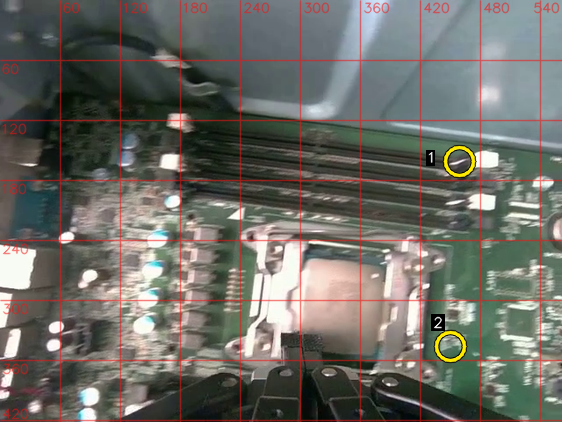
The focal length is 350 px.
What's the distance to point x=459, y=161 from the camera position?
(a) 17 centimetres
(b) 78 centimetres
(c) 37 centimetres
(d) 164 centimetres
(a)
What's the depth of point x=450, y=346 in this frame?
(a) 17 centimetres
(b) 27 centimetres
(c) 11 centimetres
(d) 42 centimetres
(a)
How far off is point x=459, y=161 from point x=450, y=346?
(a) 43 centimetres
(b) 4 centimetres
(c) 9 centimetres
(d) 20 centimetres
(c)
